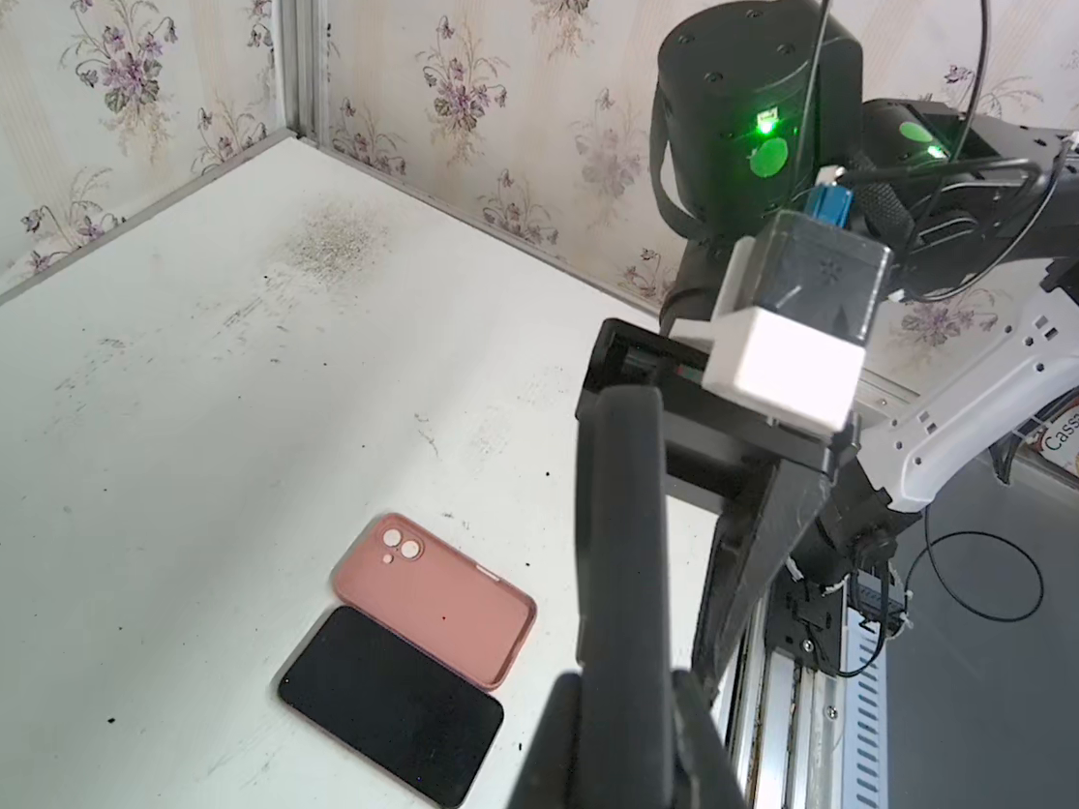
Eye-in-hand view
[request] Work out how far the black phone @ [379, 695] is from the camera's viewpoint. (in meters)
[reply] It's 0.458 m away.
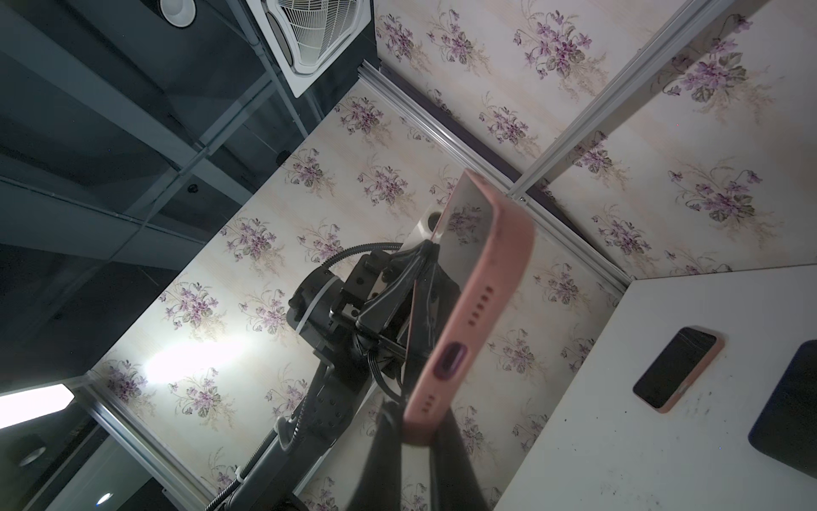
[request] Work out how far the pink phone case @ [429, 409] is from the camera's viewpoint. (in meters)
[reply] It's 0.076 m away.
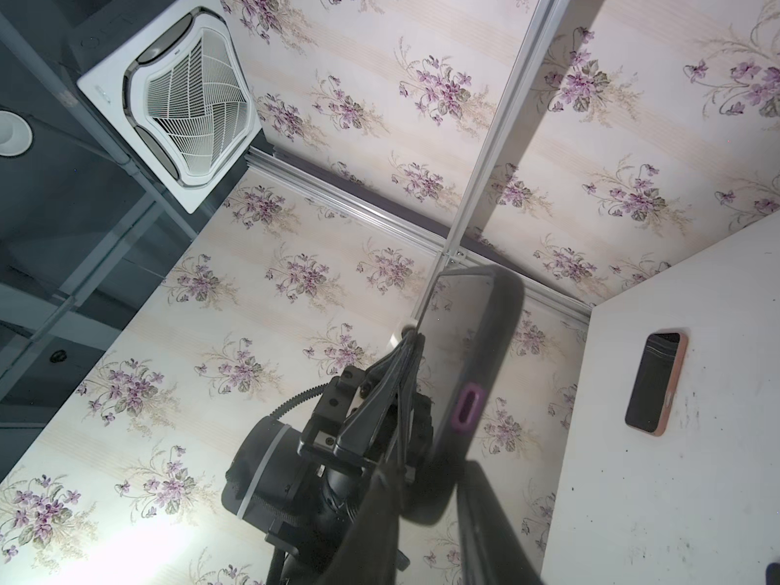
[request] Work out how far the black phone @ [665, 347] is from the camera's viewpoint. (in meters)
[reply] It's 0.515 m away.
